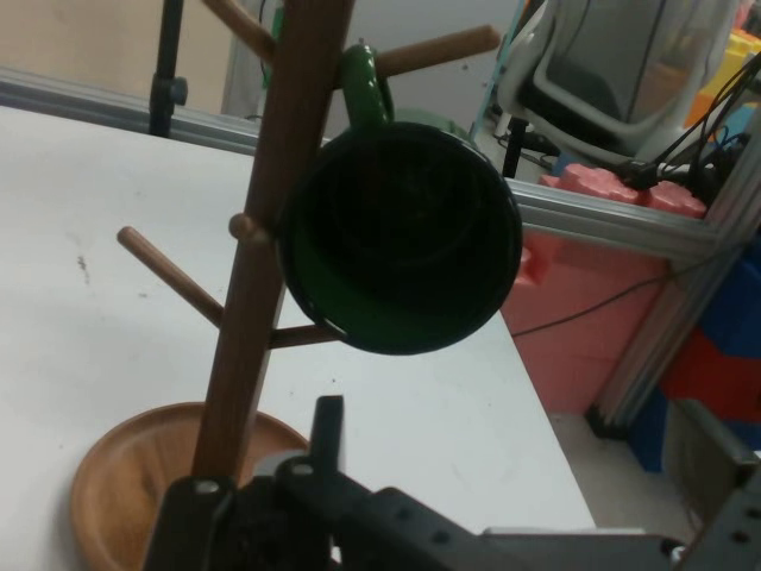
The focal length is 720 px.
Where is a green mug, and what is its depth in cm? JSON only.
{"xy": [400, 228], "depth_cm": 35.4}
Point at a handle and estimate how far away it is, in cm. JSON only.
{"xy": [365, 92], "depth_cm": 25.7}
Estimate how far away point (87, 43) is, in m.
1.02
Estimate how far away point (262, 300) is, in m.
0.32
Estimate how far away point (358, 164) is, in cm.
33.8
